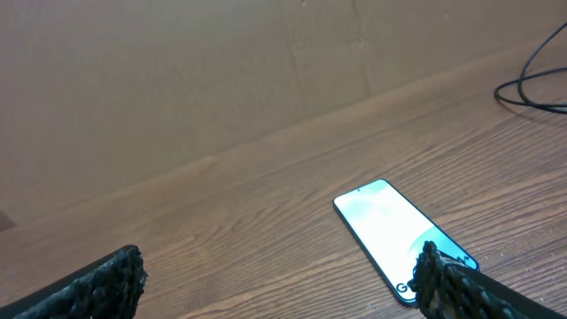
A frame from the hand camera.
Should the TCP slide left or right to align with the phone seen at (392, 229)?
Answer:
In this image, the phone seen at (392, 229) sits on the gripper's right.
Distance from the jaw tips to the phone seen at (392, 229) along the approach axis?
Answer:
The along-axis distance from the fingertips to the phone seen at (392, 229) works out to 16.8 cm.
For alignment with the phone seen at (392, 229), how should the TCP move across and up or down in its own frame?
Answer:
The in-plane displacement from the gripper axis to the phone seen at (392, 229) amounts to 11.4 cm to the right and 12.5 cm down.
